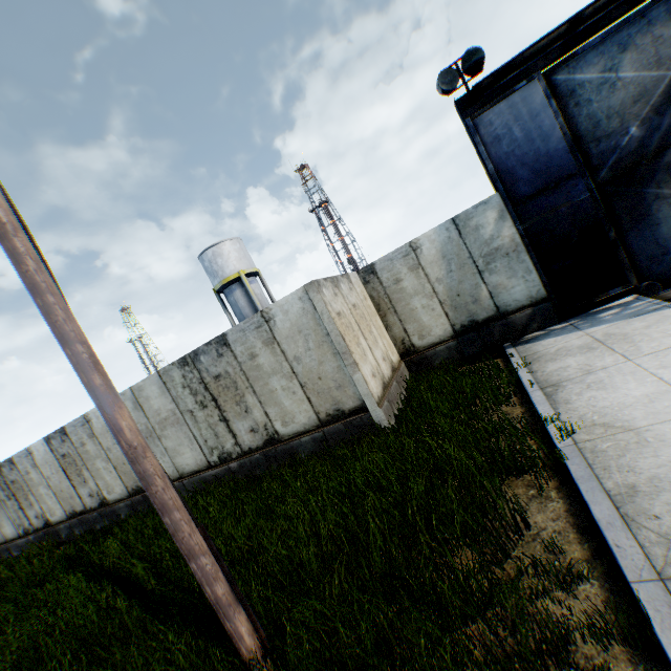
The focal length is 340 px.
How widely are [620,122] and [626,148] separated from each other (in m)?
0.57

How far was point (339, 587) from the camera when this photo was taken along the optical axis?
367 centimetres

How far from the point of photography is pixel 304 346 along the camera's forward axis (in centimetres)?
725

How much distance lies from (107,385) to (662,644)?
181 inches

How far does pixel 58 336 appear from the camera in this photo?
305 cm

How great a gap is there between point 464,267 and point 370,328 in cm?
299

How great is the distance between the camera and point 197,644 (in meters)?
3.76

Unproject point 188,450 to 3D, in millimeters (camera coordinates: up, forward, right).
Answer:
(-3130, 9148, -4017)

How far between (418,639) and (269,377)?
5.68 m

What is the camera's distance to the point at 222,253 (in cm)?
2783

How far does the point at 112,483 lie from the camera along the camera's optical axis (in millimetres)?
10594

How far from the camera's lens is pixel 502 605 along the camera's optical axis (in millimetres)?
2924

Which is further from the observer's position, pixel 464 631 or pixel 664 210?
pixel 664 210

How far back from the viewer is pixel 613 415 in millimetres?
4316

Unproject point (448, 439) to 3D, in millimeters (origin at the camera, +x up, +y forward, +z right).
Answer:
(-1608, 5172, 1737)

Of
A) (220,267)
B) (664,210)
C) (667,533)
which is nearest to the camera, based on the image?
(667,533)

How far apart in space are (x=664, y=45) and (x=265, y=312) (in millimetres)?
9835

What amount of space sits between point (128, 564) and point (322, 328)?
230 inches

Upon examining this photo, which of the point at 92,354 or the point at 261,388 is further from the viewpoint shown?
the point at 261,388

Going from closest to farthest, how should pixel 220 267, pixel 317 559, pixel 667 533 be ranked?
pixel 667 533 → pixel 317 559 → pixel 220 267

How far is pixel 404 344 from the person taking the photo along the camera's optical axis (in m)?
9.90

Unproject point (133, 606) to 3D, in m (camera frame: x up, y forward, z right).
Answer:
(-4.25, 5.26, -3.16)

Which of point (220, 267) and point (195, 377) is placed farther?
point (220, 267)
